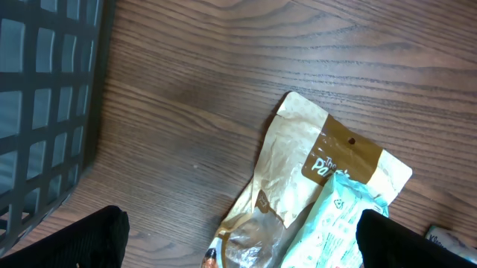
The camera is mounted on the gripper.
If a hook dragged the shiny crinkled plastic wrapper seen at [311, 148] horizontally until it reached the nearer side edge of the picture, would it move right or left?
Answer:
right
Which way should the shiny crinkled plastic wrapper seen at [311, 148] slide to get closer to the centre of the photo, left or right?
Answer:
left
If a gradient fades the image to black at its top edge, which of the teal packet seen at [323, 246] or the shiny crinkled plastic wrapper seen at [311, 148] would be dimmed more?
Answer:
the shiny crinkled plastic wrapper
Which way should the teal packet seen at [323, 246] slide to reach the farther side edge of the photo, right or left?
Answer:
left
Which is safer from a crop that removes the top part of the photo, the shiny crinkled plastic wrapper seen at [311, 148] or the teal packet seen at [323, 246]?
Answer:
the teal packet
